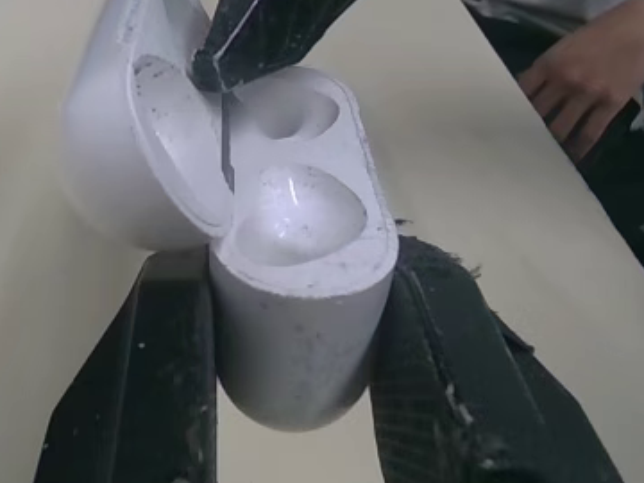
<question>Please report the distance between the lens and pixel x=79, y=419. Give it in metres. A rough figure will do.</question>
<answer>0.06 m</answer>
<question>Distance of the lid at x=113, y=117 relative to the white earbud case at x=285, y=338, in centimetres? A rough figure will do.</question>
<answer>3 cm</answer>
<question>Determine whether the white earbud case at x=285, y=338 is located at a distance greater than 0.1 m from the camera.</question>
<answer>no</answer>
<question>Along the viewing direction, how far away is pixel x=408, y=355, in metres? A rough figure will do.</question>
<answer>0.07 m</answer>
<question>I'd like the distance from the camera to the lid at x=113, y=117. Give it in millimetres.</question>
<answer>70 mm</answer>
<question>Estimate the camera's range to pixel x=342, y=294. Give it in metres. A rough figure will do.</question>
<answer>0.07 m</answer>
